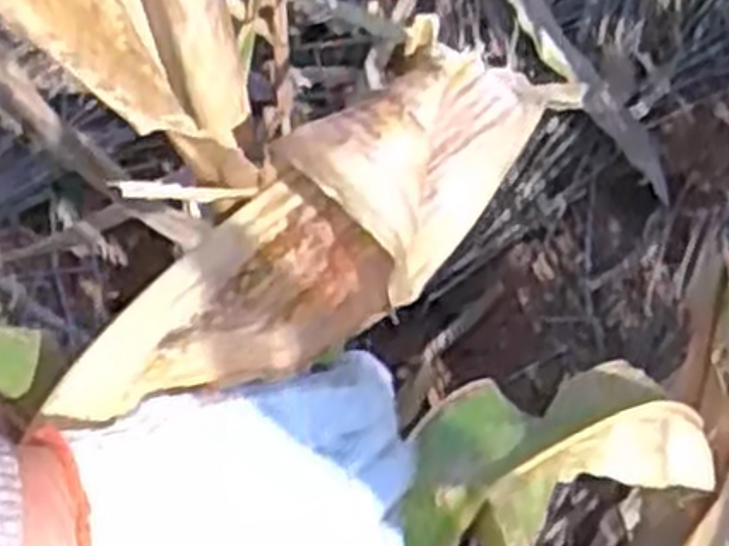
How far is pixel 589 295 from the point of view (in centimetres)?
151.0

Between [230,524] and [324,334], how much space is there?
84 mm

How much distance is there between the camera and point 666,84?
1.74 m

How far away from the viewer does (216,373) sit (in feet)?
1.24

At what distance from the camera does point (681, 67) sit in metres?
1.84

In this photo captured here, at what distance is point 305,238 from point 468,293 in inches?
46.42

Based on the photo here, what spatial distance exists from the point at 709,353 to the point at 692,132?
0.86 metres

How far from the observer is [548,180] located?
1640 millimetres

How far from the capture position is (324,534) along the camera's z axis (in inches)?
15.37

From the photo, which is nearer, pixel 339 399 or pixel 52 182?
pixel 339 399

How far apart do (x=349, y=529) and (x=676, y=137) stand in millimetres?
1409

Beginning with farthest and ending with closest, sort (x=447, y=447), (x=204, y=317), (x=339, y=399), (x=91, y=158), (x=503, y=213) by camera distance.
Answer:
(x=503, y=213), (x=91, y=158), (x=447, y=447), (x=339, y=399), (x=204, y=317)

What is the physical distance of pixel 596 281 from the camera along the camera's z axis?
5.053ft

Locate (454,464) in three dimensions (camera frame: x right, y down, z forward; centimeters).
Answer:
(3.7, 7.9, 51.2)

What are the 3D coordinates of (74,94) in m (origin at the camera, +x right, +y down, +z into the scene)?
(-0.415, -0.254, 1.723)

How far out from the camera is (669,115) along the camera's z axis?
1.72 m

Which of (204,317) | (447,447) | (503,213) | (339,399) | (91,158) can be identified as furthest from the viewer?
(503,213)

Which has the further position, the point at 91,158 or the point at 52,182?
the point at 52,182

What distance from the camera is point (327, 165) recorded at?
0.28 m

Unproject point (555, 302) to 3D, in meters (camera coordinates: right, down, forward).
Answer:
(0.236, 0.035, 1.514)

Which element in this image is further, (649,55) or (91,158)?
(649,55)

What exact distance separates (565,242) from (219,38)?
1.33 m

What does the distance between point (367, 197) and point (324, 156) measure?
0.01 metres
